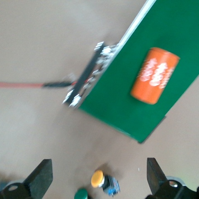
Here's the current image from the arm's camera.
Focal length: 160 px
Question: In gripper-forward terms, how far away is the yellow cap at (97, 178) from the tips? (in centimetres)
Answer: about 22 centimetres

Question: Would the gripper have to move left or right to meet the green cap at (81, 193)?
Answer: left

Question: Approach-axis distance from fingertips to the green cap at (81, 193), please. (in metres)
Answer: about 0.25 metres

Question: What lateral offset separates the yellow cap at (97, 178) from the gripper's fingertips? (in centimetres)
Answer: left: 2 centimetres

